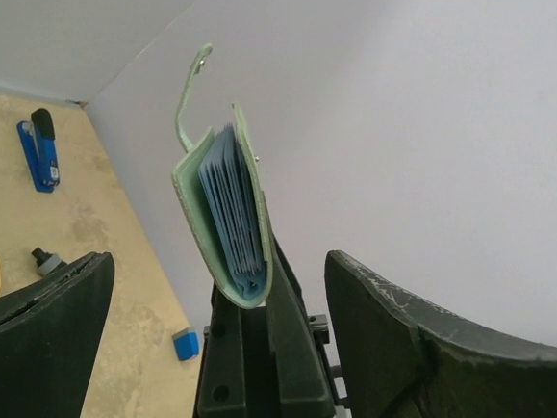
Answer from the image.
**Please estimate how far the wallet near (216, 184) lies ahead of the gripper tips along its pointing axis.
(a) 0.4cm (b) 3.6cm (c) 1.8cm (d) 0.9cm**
b

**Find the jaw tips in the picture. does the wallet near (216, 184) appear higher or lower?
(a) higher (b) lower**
a

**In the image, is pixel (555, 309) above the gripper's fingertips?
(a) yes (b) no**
b

